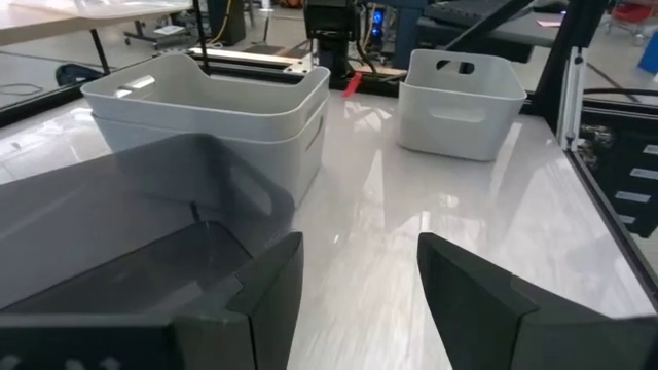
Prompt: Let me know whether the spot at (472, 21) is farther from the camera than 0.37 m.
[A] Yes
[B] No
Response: A

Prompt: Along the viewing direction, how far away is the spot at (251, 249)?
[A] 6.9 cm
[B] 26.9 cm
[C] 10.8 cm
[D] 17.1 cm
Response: B

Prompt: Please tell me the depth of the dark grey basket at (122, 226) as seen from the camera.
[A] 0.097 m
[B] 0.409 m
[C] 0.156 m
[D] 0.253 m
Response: D

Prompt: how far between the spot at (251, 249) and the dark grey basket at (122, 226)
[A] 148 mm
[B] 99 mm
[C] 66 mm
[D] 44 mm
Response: B

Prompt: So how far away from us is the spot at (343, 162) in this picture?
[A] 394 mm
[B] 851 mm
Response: A

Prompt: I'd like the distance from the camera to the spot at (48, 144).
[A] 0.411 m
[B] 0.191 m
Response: A

